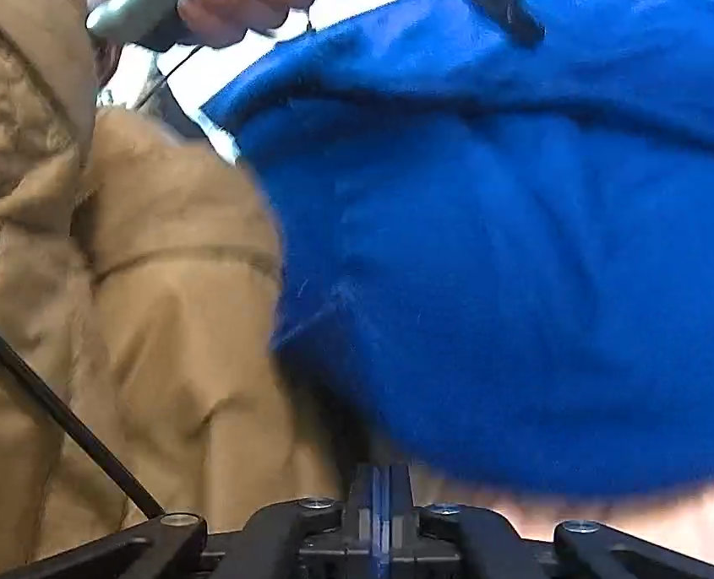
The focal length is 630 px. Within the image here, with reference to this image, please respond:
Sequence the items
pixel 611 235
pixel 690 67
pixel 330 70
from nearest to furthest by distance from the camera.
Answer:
pixel 611 235 < pixel 690 67 < pixel 330 70

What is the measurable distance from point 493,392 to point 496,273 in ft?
0.184

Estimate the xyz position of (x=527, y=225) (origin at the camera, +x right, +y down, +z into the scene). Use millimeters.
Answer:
(78, -30, 281)

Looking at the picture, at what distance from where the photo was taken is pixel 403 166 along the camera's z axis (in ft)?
1.079

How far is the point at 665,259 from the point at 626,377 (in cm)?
6.3

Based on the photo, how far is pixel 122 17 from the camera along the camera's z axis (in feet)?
0.820

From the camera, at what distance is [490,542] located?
0.085 m

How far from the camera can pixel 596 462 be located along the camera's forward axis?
0.211m

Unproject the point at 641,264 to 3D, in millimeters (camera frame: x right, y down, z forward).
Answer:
(123, -12, 253)

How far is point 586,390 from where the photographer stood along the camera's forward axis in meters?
0.226

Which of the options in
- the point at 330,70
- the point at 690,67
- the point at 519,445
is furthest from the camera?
the point at 330,70

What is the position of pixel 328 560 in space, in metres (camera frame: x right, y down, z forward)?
(-0.005, 0.041, 0.090)

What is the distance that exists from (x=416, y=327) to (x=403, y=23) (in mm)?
263

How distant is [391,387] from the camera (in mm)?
248

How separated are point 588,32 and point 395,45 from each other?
0.129 metres

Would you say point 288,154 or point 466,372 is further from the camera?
point 288,154

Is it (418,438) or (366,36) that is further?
(366,36)

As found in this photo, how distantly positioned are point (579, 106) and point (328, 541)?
11.66 inches

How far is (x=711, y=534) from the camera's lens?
18.0 centimetres

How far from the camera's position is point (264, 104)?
0.390 m

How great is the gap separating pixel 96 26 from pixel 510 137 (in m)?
0.215

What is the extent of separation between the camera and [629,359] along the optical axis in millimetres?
228
